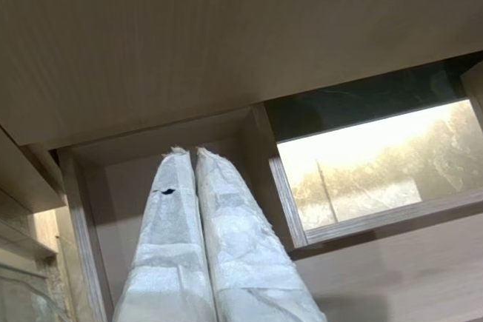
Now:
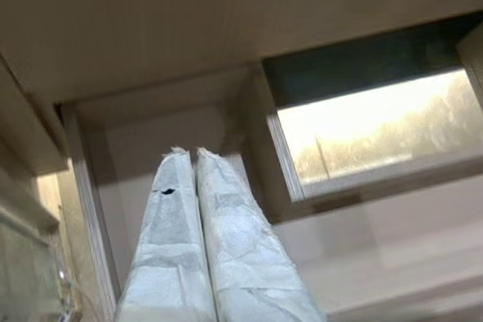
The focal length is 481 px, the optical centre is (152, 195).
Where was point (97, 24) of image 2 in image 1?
[91, 84]
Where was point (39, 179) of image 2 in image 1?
[36, 215]
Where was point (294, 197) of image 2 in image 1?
[297, 243]
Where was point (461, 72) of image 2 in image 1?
[465, 101]
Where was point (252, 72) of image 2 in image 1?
[253, 110]
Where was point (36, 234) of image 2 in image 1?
[33, 267]
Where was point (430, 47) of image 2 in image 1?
[434, 76]
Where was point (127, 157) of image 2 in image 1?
[124, 193]
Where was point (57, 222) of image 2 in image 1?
[54, 254]
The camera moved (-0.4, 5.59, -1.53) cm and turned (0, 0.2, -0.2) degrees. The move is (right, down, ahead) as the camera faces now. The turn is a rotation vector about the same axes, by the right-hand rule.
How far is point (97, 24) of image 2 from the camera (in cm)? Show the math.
Same point in image 1: (91, 84)
Lens distortion: small
Corrected for the turn = (91, 84) rotated by (0, -0.2, 0.2) degrees = (90, 84)
Parallax in y = 84 - 24 = 60 px
Pixels from centre = 84 - 195 = -111 px
Depth = (focal length * move down - pixels from centre * move ahead) / parallax = (481 * 5.59 - (-111) * (-1.53)) / 60 = (2688.79 - 169.83) / 60 = 2518.96 / 60 = 42.0 cm
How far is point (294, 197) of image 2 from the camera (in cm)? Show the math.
Same point in image 1: (297, 243)
Lens distortion: small
Corrected for the turn = (297, 243) rotated by (0, -0.2, 0.2) degrees = (295, 243)
Parallax in y = 243 - 197 = 46 px
Pixels from centre = 243 - 195 = 48 px
Depth = (focal length * move down - pixels from centre * move ahead) / parallax = (481 * 5.59 - 48 * (-1.53)) / 46 = (2688.79 - (-73.44)) / 46 = 2762.23 / 46 = 60.0 cm
